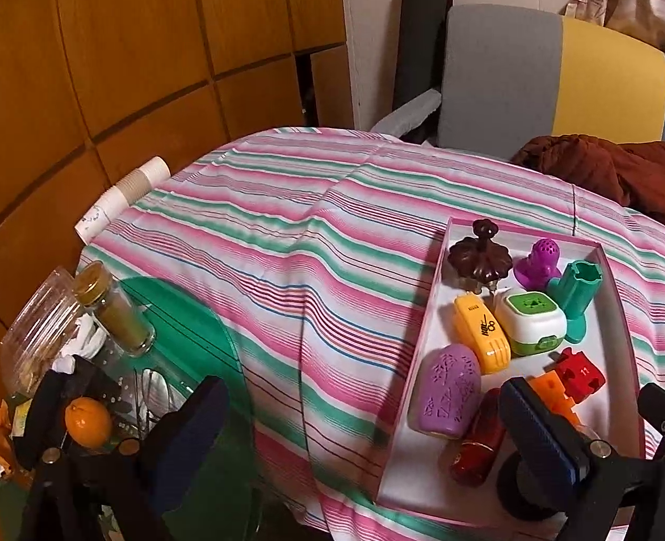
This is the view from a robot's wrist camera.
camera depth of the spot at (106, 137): 0.535 metres
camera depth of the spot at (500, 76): 0.765 metres
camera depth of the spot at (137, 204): 0.570 metres
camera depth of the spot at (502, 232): 0.321 metres
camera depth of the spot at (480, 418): 0.181 metres
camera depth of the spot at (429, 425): 0.188 metres
